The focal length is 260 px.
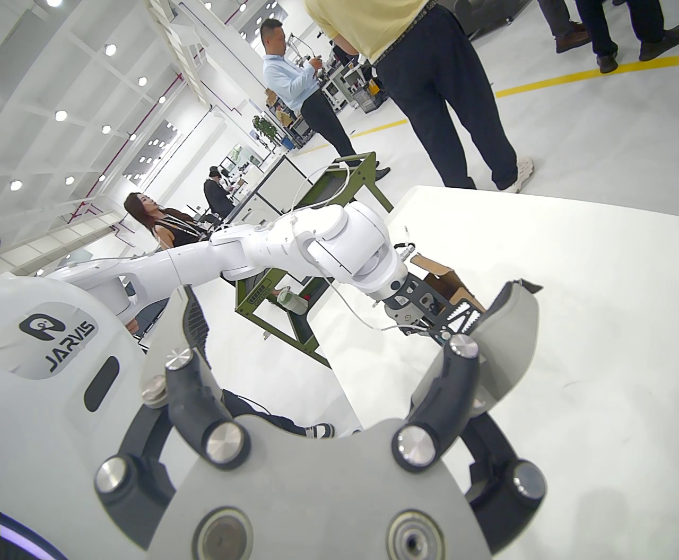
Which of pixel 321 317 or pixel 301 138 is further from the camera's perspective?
pixel 301 138

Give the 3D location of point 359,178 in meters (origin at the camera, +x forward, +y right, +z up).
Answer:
(0.882, 0.105, 0.303)

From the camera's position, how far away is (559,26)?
1.488 m

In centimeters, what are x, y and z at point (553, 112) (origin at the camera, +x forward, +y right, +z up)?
(136.8, 131.7, 89.9)

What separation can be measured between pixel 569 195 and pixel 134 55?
244.11 inches

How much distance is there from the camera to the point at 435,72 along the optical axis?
3.168ft

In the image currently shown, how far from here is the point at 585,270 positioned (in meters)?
0.370

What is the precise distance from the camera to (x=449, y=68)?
93.7 centimetres

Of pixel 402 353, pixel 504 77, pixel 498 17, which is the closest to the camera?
pixel 402 353

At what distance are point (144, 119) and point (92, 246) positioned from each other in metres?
2.927

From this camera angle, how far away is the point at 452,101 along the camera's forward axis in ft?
3.413

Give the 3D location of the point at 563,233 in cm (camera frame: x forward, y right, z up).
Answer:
(42.5, 41.8, 5.7)

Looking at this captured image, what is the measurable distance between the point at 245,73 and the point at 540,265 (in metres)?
5.631

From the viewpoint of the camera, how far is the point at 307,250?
36.2cm

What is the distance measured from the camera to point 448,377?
7.0 cm

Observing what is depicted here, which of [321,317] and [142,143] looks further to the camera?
[142,143]

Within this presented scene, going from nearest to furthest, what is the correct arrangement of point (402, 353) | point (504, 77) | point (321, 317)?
1. point (402, 353)
2. point (321, 317)
3. point (504, 77)

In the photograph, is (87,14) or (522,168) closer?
(522,168)

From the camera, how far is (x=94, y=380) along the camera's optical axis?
9.37 inches

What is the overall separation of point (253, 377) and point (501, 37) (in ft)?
13.207

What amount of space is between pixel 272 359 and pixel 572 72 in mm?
2882

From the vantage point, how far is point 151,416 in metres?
0.073

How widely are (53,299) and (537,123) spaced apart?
83.32 inches
